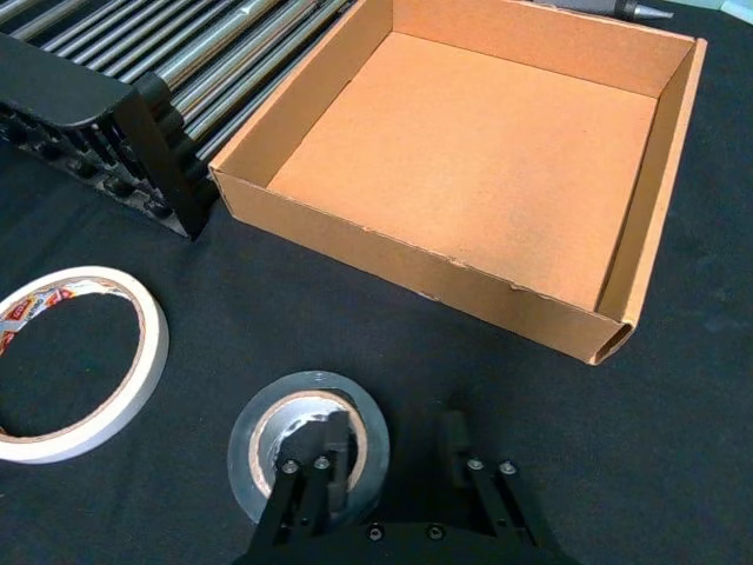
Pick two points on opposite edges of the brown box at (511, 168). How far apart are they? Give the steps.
Real size ≈ 19.9 cm
Edges: (263, 106), (667, 207)
Size in pixels = √((667 - 263)² + (207 - 106)²) = 416 px
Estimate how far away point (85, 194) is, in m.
0.272
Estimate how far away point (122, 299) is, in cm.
23.3
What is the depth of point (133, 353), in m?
0.217
